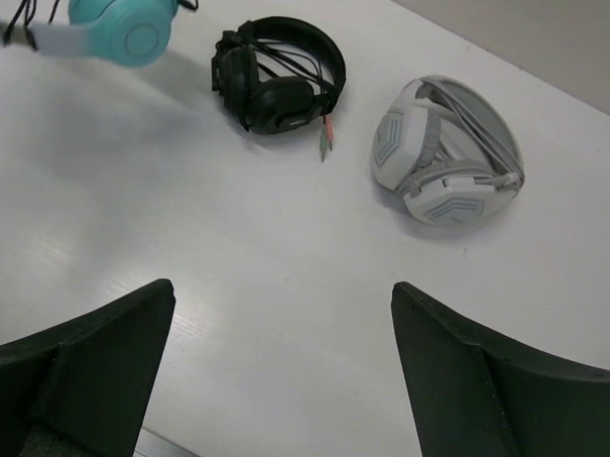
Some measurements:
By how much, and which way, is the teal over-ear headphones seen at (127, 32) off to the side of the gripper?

14.4 centimetres left

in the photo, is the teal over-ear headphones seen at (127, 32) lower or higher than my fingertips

higher

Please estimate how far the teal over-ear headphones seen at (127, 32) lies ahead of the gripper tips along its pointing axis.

~27.7 centimetres

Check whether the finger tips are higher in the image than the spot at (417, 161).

no

